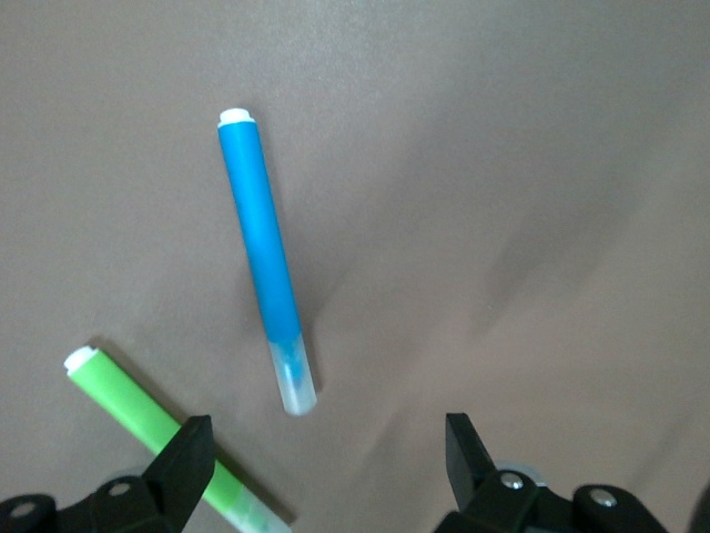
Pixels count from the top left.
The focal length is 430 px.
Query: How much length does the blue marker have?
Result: 5.1 inches
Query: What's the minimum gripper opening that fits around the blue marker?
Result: 0.6 inches
